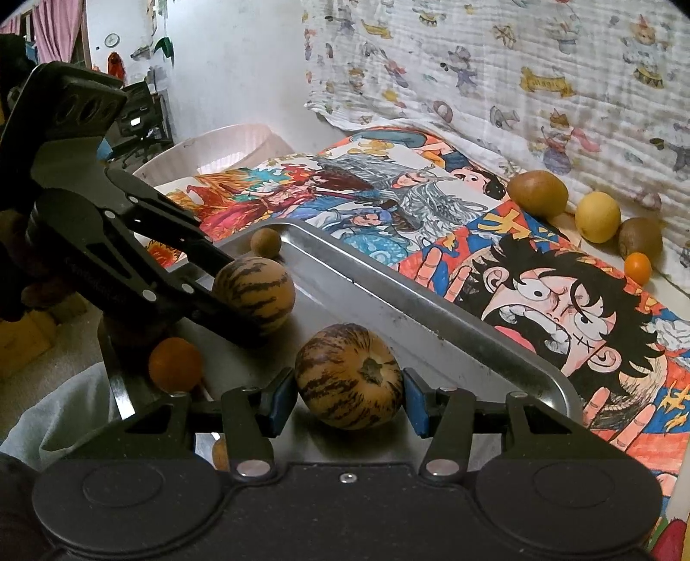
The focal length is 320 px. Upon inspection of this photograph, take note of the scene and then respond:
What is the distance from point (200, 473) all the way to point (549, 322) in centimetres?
23.5

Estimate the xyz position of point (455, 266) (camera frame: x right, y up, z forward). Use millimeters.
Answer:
(88, 26, 257)

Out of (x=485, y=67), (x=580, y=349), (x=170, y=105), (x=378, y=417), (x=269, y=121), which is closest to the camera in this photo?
(x=378, y=417)

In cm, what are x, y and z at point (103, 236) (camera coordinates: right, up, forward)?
(-11.5, 2.9, 11.7)

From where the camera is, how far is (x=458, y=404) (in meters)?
0.087

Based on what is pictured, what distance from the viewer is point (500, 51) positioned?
283 millimetres

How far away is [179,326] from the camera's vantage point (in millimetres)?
216

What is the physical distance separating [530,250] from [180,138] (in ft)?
10.252

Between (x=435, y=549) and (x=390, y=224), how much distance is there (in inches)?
11.60

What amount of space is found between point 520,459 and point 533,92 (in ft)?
1.344

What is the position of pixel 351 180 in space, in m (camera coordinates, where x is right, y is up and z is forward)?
(0.003, 0.141, 0.370)

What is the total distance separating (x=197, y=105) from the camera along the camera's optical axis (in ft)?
5.108

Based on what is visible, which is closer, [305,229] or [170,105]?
[305,229]

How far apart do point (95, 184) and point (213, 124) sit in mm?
1638

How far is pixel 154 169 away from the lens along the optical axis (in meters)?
0.948

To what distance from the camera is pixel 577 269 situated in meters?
0.243

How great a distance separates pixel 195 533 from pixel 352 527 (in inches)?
0.98

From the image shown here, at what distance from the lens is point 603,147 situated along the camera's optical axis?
250 mm

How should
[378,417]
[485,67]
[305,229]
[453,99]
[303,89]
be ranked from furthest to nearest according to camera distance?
[303,89], [453,99], [485,67], [305,229], [378,417]

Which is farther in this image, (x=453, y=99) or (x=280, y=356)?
(x=453, y=99)

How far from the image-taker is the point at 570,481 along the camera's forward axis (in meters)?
0.042

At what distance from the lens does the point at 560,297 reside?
0.725 ft

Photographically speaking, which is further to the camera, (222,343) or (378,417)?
(222,343)
